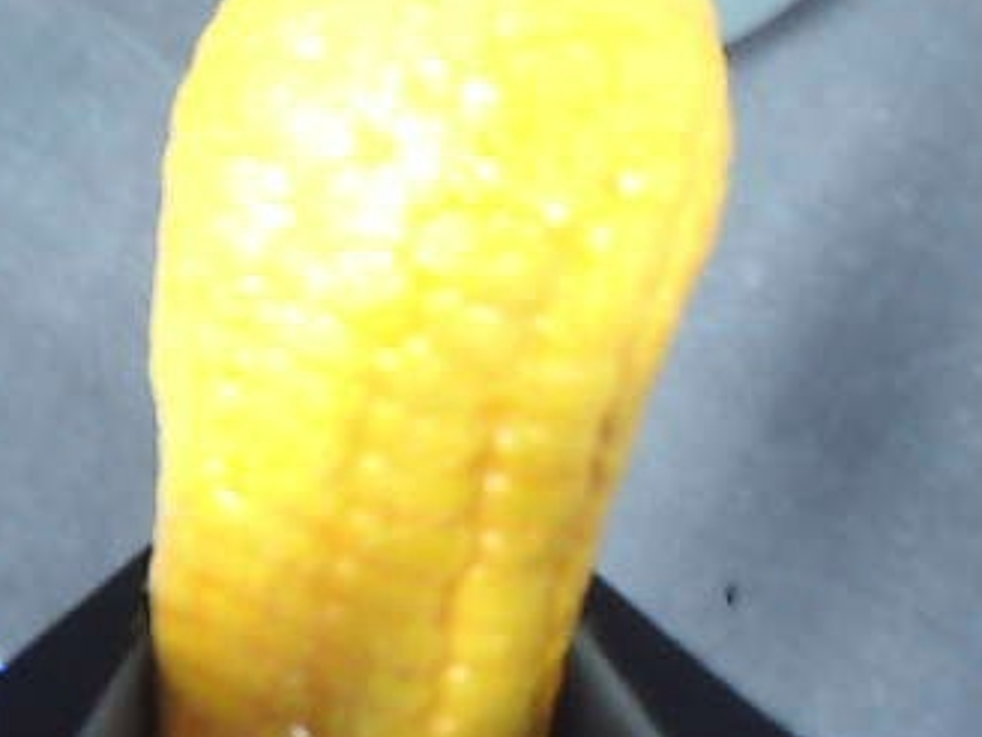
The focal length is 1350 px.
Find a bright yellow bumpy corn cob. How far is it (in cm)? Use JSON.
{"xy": [447, 160], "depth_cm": 8.7}
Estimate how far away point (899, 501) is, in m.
0.40
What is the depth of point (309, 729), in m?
0.10
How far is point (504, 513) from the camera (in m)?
0.10
